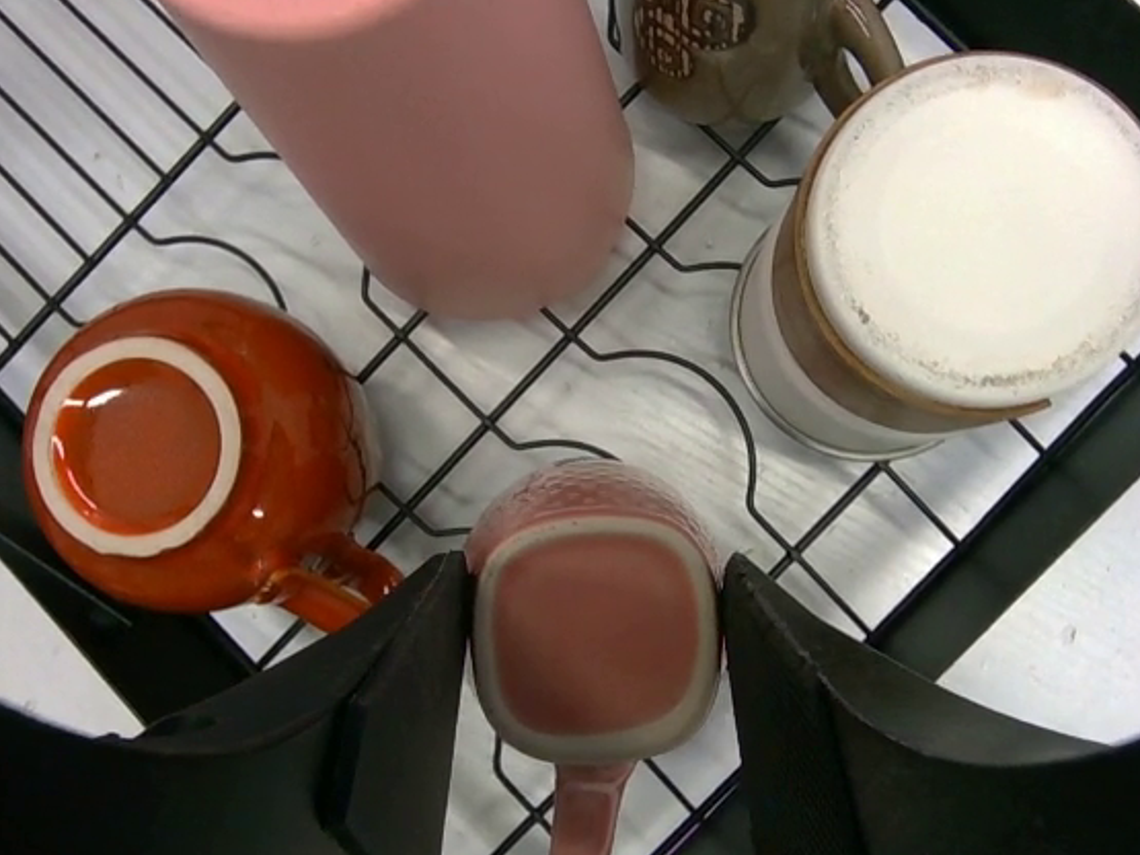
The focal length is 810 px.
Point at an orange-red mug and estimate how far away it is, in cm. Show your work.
Position in the image: (202, 469)
Endpoints: (199, 610), (238, 296)
Apparent span = sqrt((238 - 199)^2 + (610 - 296)^2) = 316 px
True span: about 7.6 cm
Distance from the camera = focal length * true span / apparent span = 810 * 7.6 / 316 = 19.5 cm
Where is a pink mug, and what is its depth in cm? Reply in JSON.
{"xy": [594, 564], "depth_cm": 14.4}
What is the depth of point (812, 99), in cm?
23.5
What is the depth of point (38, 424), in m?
0.184
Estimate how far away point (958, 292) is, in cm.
14.2
